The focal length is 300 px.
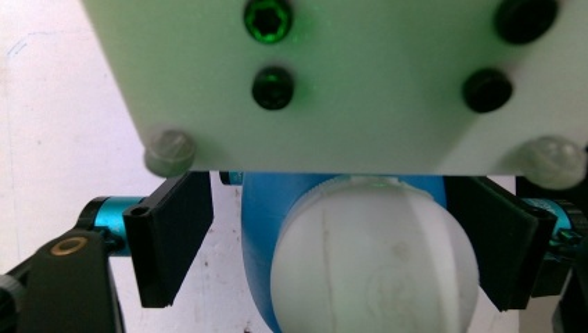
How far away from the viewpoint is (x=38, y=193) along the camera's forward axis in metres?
0.289

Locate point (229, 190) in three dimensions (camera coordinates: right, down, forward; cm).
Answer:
(-6.1, 2.3, 28.4)

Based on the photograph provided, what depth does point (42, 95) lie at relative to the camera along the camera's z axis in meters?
0.286

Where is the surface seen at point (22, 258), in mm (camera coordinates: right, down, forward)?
(-264, 90, 291)

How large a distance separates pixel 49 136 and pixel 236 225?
0.199 m

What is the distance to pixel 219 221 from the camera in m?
0.285

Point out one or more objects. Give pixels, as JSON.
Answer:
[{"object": "white cap", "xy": [375, 265]}]

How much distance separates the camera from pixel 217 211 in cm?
28.5

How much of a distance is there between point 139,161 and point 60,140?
80 mm

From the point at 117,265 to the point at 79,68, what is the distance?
0.192 metres

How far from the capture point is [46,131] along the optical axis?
0.940ft

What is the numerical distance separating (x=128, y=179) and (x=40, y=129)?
0.097 m

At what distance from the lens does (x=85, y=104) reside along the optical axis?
28.5cm

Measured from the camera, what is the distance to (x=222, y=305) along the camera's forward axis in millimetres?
288

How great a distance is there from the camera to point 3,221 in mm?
291
